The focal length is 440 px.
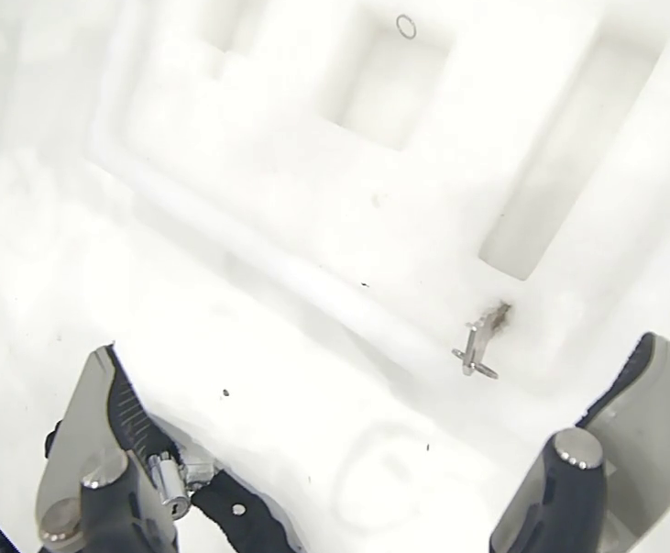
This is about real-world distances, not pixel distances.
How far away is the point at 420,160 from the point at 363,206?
32 mm

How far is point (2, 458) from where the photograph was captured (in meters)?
0.41

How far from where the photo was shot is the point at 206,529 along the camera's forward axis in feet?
0.96

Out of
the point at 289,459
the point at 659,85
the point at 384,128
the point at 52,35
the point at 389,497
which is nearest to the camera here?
the point at 659,85

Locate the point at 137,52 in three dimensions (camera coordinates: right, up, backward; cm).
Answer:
(-11.2, 12.5, -25.6)

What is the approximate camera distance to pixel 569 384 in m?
0.16

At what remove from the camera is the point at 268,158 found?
0.22 m

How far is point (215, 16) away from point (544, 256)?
204mm

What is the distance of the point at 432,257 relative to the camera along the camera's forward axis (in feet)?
0.61

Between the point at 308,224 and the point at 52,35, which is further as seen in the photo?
the point at 52,35

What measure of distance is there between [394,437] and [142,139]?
0.22 metres

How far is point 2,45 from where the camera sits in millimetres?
383

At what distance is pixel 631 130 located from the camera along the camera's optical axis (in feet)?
0.52

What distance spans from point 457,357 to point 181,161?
0.584 ft

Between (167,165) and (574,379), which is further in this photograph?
(167,165)

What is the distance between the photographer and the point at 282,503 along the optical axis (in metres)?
0.26

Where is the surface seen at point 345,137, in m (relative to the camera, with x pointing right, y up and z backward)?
(0.003, 0.064, -0.207)

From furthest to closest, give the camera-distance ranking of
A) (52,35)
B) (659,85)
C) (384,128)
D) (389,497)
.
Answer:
1. (52,35)
2. (389,497)
3. (384,128)
4. (659,85)

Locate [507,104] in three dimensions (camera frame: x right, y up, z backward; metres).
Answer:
(0.068, 0.070, -0.178)

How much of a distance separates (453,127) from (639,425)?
14.3cm

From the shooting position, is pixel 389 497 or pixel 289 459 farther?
pixel 289 459

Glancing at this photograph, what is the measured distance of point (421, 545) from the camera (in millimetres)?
225

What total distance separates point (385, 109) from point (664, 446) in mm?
170
